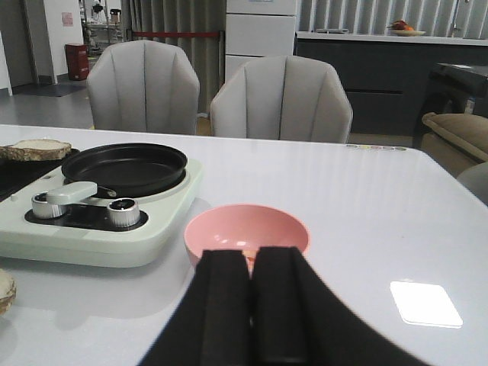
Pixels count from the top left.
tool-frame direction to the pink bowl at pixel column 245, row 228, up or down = down
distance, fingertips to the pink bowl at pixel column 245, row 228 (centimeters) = 32.4
